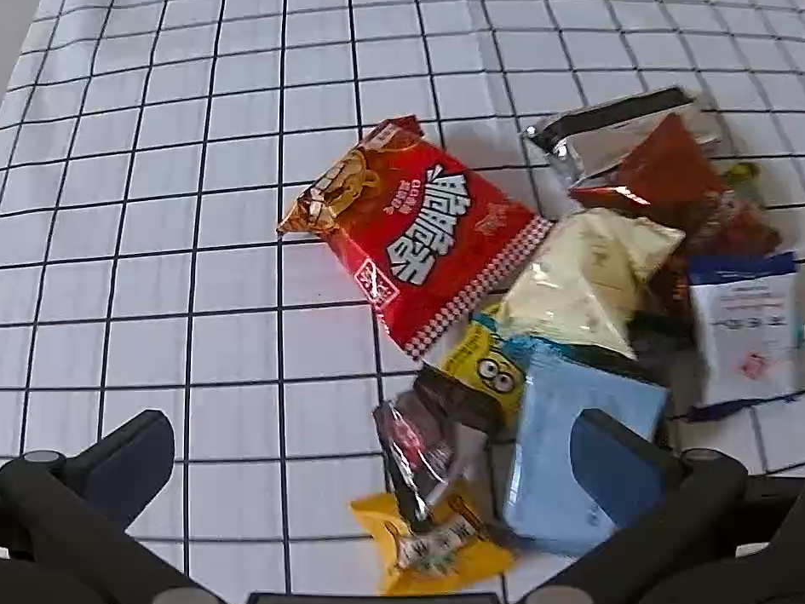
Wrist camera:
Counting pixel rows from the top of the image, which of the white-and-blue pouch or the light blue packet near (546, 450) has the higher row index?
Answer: The light blue packet
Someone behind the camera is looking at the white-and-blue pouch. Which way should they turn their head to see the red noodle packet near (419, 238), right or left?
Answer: Left
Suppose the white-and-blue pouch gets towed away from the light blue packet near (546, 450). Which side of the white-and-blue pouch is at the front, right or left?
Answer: Right
